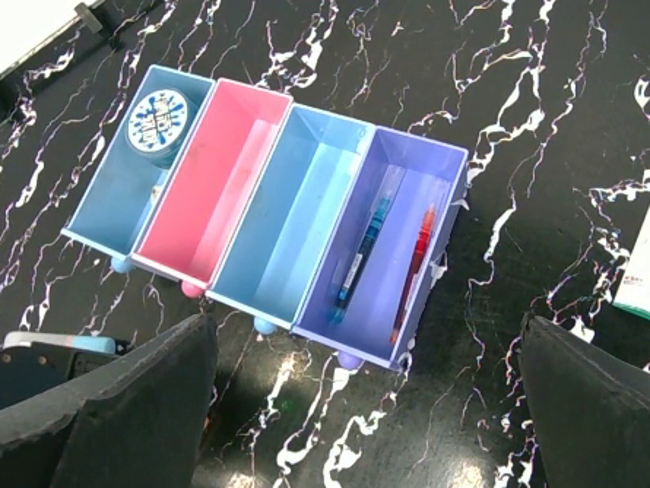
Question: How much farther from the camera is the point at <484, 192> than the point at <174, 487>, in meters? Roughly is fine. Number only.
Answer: 0.35

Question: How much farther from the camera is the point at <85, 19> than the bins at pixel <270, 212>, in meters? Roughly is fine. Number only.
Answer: 0.13

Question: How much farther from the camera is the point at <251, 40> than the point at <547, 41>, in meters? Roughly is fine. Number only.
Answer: 0.09

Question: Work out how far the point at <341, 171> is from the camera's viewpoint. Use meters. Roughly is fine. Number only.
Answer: 0.51

